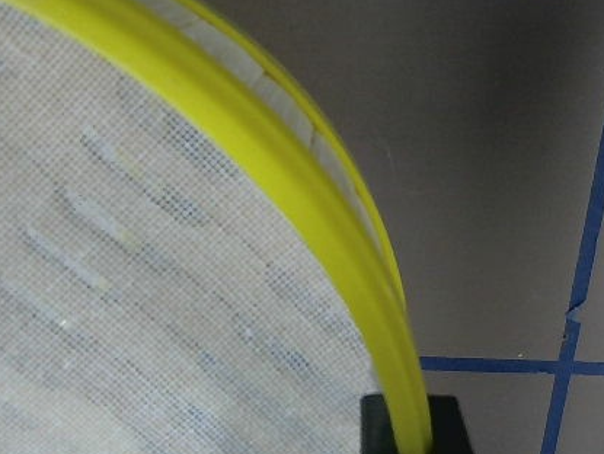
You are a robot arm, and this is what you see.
> Point (137, 13) is how far from the camera?
9.8 centimeters
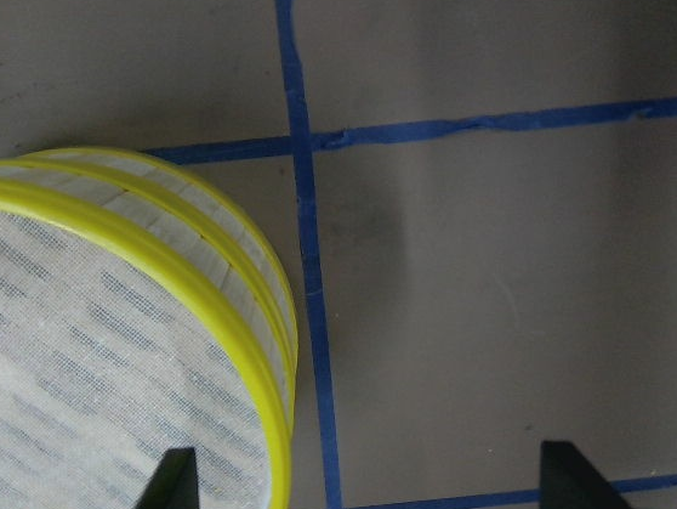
> Point (337, 254) is how far from the camera?
31.2 centimeters
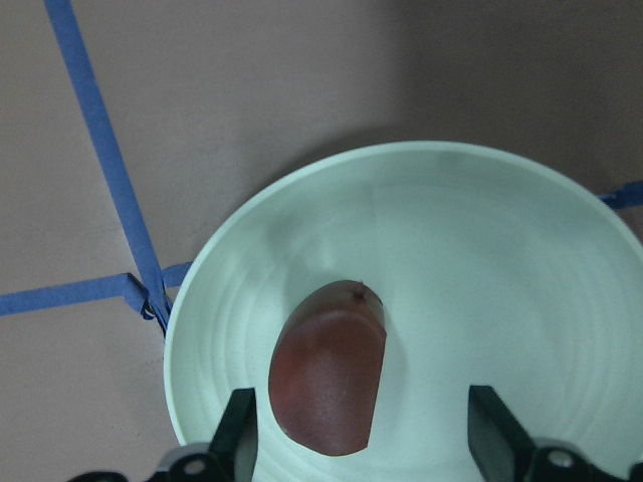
> Point (231, 199) is how far from the camera?
19.1 centimeters
